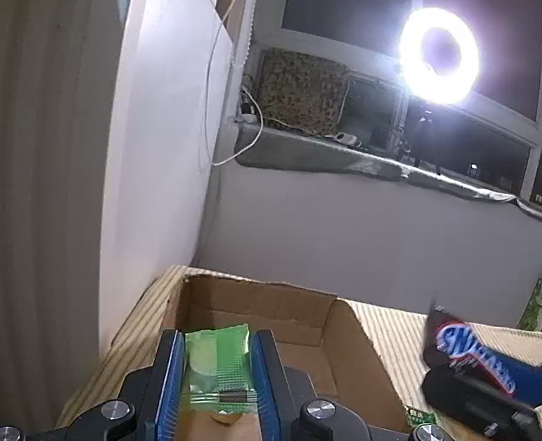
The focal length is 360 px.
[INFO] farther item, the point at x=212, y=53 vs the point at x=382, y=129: The point at x=382, y=129
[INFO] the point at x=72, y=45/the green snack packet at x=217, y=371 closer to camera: The green snack packet at x=217, y=371
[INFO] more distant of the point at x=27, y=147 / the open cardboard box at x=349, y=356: The open cardboard box at x=349, y=356
